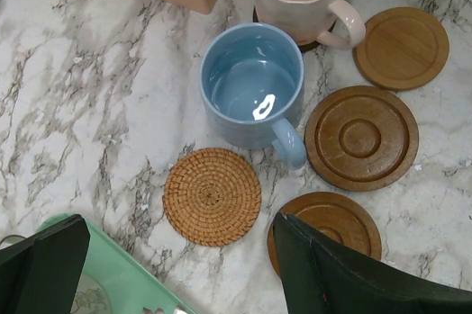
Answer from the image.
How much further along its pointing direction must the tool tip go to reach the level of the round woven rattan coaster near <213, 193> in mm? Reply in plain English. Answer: Around 151 mm to go.
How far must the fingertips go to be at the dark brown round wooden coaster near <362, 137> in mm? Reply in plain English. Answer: 282 mm in a straight line.
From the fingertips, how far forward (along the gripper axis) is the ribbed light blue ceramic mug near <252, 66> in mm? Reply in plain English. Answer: That'd be 240 mm.
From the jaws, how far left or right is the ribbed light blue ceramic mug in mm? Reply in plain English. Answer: That's 67 mm right.
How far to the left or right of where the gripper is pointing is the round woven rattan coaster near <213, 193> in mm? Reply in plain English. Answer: My estimate is 26 mm right.
